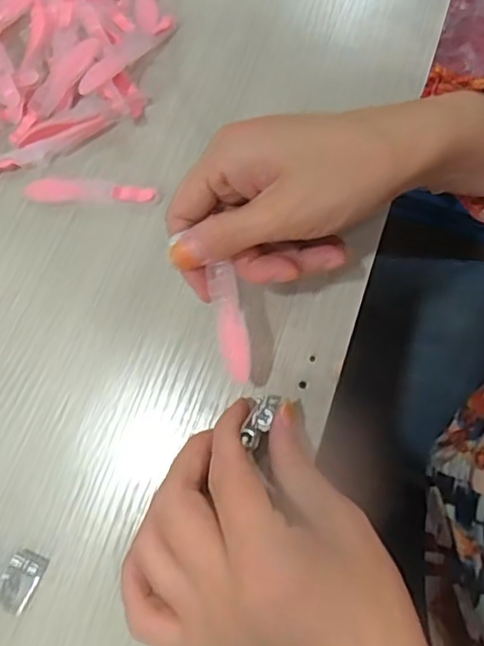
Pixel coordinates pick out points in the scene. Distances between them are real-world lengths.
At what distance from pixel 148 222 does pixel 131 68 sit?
0.10 meters

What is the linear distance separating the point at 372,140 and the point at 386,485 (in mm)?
334

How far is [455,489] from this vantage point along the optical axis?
392mm

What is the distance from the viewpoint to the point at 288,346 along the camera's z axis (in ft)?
0.99

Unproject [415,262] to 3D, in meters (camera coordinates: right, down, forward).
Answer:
(0.164, -0.061, 0.542)

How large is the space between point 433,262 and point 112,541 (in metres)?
0.37

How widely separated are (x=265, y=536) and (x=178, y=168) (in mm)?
191

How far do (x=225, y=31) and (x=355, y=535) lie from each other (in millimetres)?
287

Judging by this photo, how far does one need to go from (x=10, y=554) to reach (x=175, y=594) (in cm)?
9.1

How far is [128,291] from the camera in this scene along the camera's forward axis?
32.1cm

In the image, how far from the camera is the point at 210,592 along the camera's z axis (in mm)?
247

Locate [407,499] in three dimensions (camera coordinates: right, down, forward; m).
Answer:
(0.130, 0.129, 0.490)

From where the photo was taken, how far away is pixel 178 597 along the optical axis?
26.0 cm

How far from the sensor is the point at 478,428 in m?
0.43

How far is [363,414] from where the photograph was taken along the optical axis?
503mm

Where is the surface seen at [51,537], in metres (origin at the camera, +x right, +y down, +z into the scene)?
(-0.088, 0.093, 0.304)

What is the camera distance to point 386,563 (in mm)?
257

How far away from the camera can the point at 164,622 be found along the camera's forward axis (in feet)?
0.88
